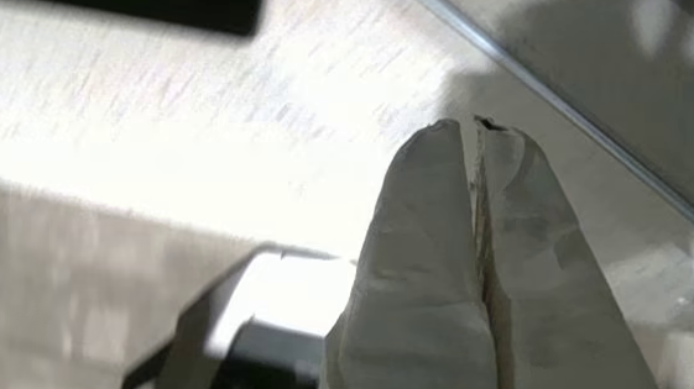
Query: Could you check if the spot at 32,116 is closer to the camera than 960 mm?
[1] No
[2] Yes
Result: [2] Yes
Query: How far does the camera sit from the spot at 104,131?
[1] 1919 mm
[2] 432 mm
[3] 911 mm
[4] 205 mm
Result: [2] 432 mm
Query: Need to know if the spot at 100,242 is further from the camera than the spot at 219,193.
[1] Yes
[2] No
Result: [1] Yes
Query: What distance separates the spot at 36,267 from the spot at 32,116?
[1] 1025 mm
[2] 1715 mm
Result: [1] 1025 mm
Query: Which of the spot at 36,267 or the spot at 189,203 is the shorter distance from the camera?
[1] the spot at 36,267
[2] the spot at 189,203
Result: [2] the spot at 189,203
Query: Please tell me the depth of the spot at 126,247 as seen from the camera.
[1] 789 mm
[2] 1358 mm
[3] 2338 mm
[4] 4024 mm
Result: [2] 1358 mm
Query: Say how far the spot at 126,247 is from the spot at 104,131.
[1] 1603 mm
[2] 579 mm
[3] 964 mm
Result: [3] 964 mm
